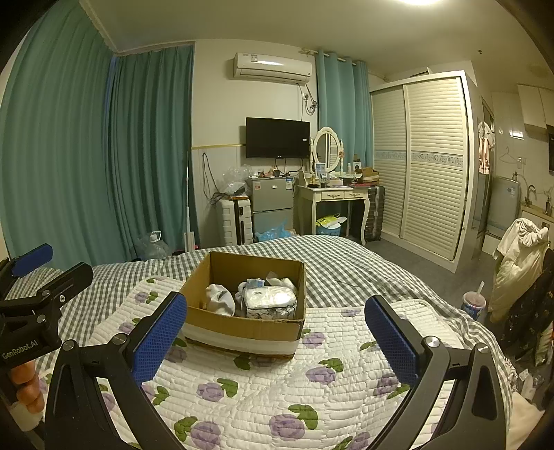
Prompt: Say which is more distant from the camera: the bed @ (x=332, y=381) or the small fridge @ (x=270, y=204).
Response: small fridge

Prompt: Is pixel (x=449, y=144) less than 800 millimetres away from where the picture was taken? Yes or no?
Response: No.

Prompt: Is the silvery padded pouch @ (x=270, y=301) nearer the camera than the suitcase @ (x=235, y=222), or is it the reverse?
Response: silvery padded pouch

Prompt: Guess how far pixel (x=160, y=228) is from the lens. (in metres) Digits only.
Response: 1.983

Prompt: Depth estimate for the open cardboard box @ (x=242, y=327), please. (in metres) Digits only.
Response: 0.295

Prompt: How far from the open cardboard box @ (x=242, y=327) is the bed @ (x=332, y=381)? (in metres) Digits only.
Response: 0.162

